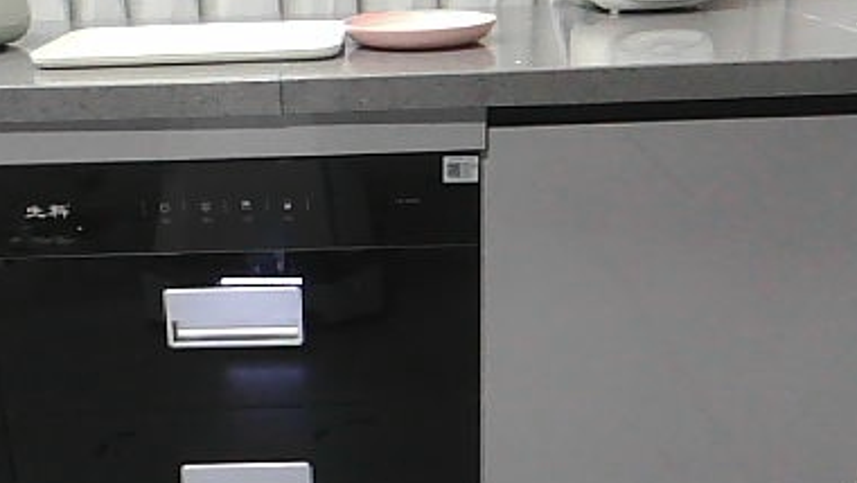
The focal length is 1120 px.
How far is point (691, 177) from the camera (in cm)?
124.6
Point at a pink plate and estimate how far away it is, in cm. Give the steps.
Location: (420, 37)
Opposite edges: (348, 29), (488, 29)
Size in pixels = 488 - 348 = 140 px
Real size: about 17.8 cm
Distance = focal length * real size / size in pixels = 1120 * 17.8 / 140 = 142.4 cm
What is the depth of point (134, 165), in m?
1.27
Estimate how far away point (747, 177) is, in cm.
124.4
